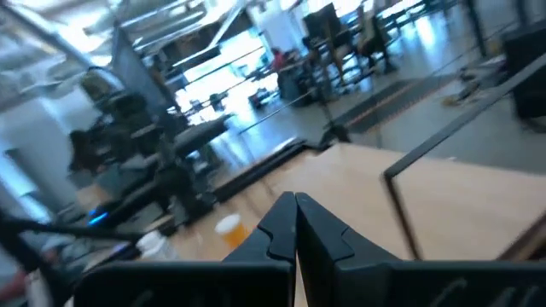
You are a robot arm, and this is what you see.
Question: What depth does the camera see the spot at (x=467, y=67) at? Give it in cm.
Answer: 286.9 cm

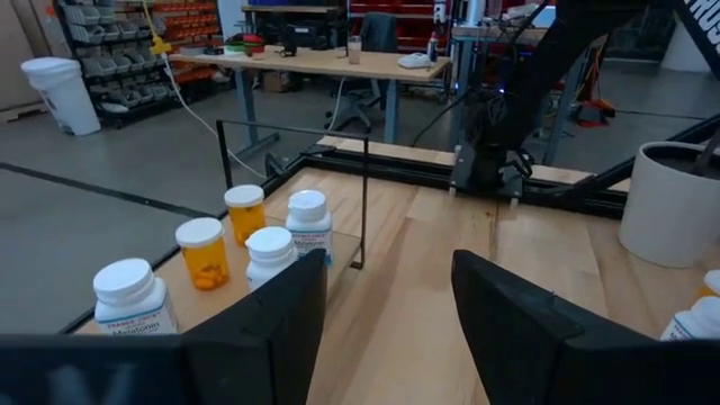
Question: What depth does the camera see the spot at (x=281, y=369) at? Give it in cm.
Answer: 6.3 cm

